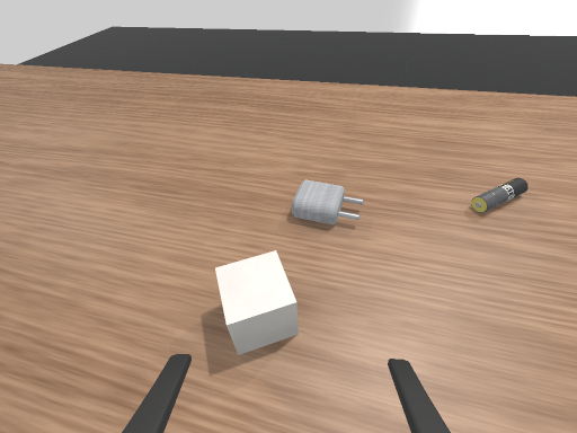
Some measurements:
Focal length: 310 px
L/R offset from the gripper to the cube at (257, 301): 0.7 in to the left.
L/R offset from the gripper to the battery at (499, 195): 6.7 in to the right.
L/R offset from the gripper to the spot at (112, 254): 5.5 in to the left.
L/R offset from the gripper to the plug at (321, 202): 0.9 in to the right.
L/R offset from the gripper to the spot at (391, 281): 2.7 in to the right.
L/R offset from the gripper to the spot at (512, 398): 4.5 in to the right.
